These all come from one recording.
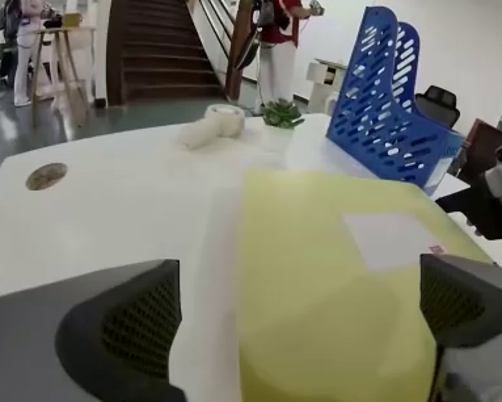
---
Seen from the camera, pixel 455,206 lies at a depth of 0.19 metres.
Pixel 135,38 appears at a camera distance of 2.02 metres.
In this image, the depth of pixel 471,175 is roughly 1.06 metres.
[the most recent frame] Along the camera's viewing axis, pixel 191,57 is 2.36 metres out.
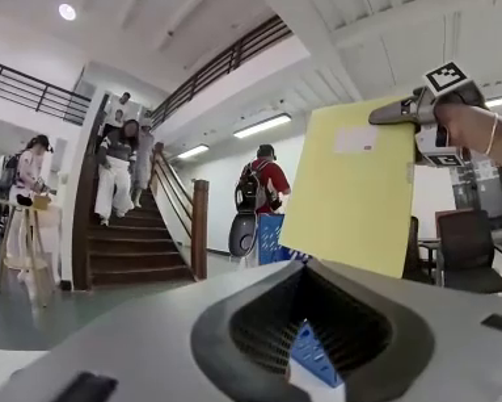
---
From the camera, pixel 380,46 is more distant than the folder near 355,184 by 1.13 metres.
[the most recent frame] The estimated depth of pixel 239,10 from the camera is 4.02 metres.
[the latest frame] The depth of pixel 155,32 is 5.03 metres.
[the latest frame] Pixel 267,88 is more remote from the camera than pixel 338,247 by 1.91 metres.
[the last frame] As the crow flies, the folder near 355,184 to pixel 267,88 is 2.35 metres.
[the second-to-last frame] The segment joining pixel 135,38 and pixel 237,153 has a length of 3.05 metres.
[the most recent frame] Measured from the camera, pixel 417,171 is 1.83 metres away.
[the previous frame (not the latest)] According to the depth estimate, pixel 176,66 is 2.24 metres from the camera.
